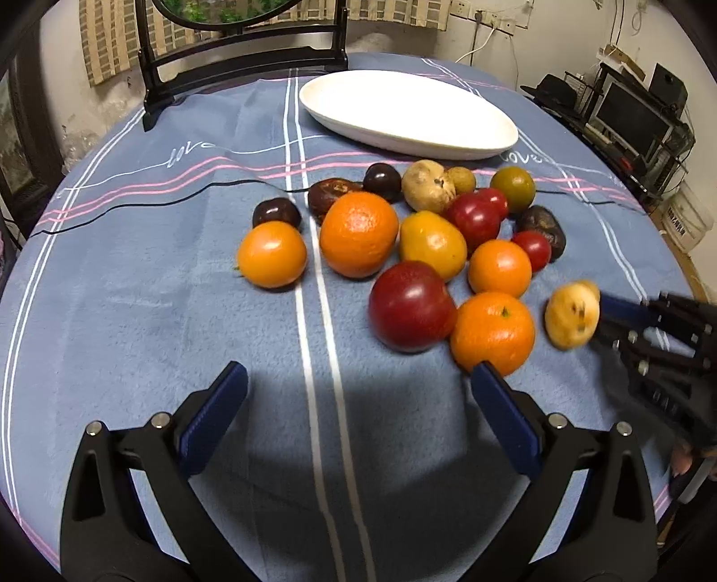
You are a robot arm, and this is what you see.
Input: Ignore everything else; how wide is the red apple in cm? Number only.
Output: 3.8
Input: Which one is deeper in the image, the black wooden stand or the red apple?
Output: black wooden stand
